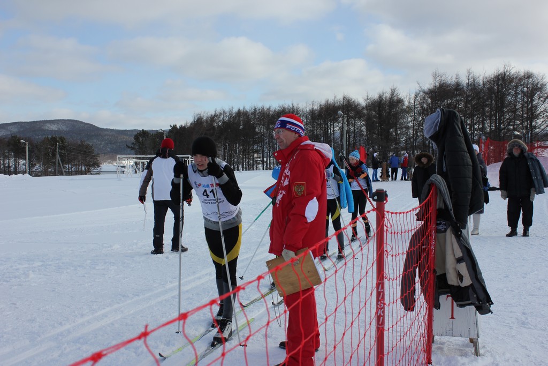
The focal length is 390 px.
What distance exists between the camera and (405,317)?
401 centimetres

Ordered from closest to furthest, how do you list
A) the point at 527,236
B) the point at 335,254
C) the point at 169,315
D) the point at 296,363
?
the point at 296,363 → the point at 169,315 → the point at 335,254 → the point at 527,236

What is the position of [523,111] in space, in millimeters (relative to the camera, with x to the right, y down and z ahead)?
(24082, -6932, 37625)

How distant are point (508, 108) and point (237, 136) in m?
30.7

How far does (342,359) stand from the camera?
10.5ft

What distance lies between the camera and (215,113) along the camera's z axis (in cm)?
5481

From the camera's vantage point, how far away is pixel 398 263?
587cm

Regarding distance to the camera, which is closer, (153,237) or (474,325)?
(474,325)

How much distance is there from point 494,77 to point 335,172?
41.0 metres

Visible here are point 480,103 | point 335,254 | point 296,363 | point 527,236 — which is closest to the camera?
point 296,363

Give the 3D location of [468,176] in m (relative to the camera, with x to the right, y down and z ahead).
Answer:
(1.49, -0.05, 2.98)

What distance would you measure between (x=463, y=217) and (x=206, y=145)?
225cm

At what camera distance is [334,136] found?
1748 inches

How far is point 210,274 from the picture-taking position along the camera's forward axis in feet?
18.1

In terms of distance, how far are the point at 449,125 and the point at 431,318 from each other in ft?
5.20

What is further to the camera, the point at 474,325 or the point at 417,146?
the point at 417,146

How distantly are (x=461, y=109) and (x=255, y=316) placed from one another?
38978 mm

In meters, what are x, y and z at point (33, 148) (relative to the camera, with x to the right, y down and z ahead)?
(-37.81, -5.40, 61.31)

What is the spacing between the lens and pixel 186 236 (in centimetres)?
834

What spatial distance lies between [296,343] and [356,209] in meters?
5.44

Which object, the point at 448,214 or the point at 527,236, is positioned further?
the point at 527,236

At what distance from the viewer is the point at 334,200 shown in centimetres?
630

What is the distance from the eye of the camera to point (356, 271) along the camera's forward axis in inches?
225
